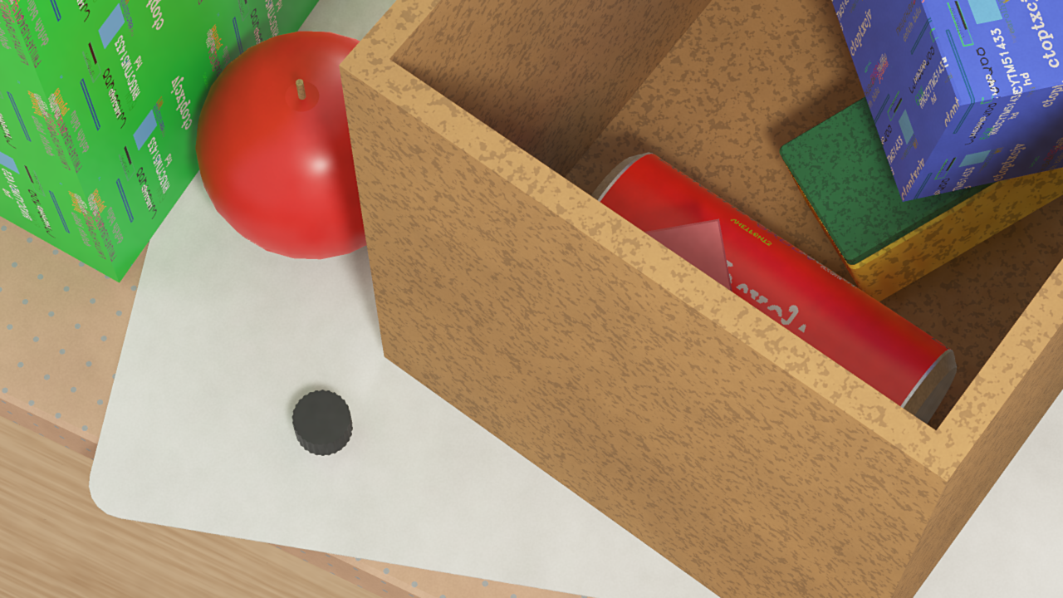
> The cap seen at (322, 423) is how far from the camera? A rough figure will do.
0.86 m
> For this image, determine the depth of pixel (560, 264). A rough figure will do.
0.69 m
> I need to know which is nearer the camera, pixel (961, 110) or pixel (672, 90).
pixel (961, 110)
